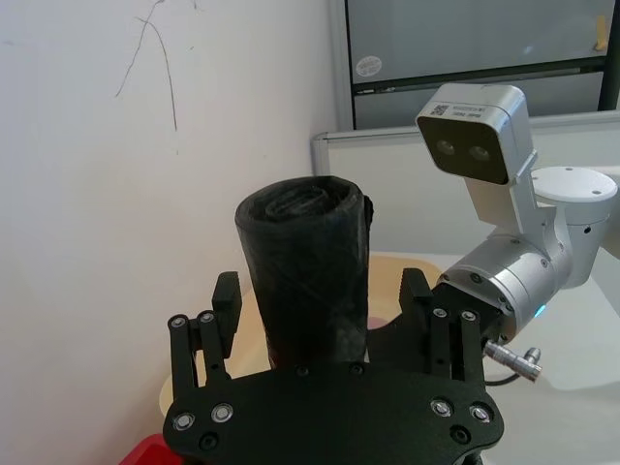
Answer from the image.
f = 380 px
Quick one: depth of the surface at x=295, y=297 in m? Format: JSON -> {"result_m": 0.136}
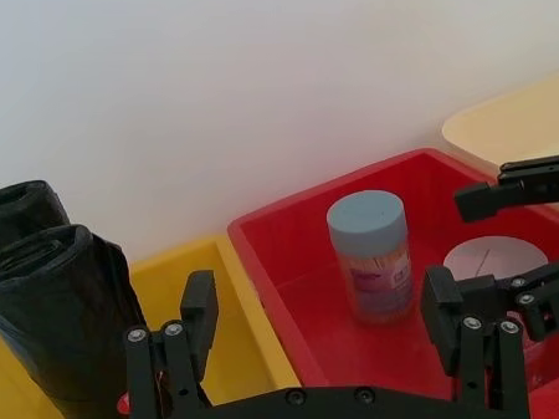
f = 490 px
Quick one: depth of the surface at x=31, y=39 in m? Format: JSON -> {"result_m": 0.314}
